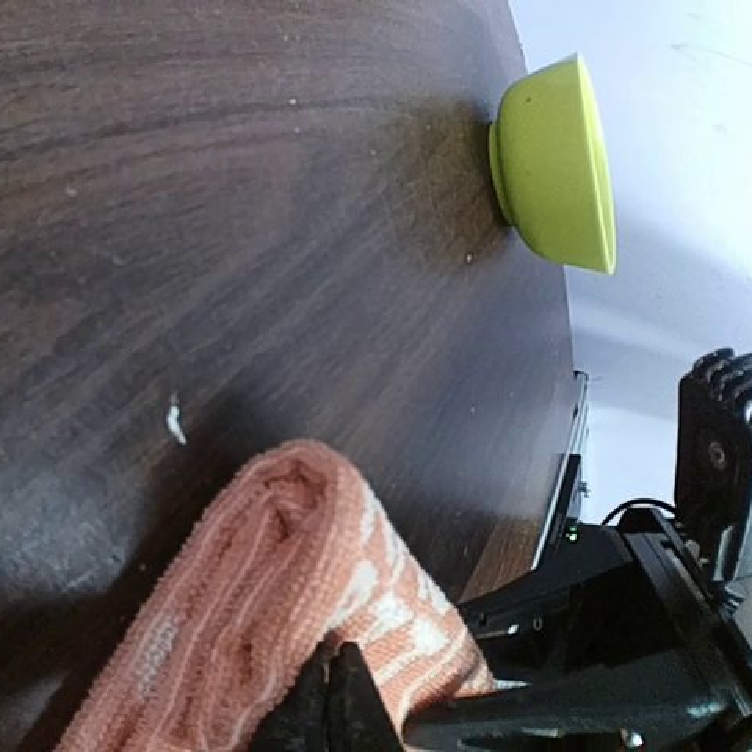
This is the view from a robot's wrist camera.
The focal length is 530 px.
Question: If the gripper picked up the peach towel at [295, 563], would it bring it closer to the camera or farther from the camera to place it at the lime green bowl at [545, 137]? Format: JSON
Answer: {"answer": "farther"}

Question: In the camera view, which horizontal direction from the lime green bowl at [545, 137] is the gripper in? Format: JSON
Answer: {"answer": "left"}

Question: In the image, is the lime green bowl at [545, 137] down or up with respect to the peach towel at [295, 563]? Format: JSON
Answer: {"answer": "up"}

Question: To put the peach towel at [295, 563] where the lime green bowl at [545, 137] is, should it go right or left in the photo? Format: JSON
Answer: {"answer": "right"}

